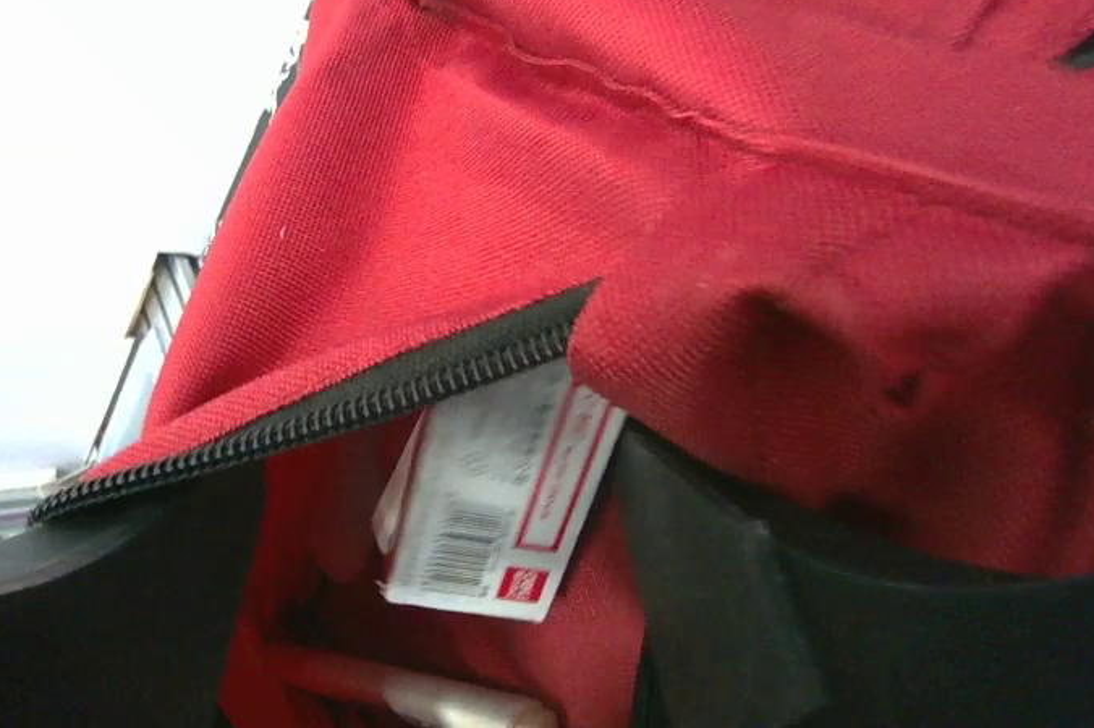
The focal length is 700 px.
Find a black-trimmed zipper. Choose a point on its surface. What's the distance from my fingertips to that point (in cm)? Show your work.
Where the fingertips would meet: at (442, 437), depth ≈ 14.9 cm
Black-trimmed zipper: at (513, 343), depth ≈ 9.4 cm
Forward = object depth - fingertip depth = 9.4 - 14.9 = -5.5 cm
Right of the fingertips ≈ 1.0 cm
Down from the fingertips ≈ -1.9 cm
Distance = sqrt(forward^2 + right^2 + down^2) = sqrt((-5.5)^2 + 1.0^2 + (-1.9)^2) = 5.9 cm
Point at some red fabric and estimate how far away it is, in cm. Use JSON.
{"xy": [775, 136], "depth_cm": 9.7}
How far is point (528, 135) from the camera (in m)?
0.128
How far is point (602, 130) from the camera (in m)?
0.117
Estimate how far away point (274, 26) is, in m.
0.438
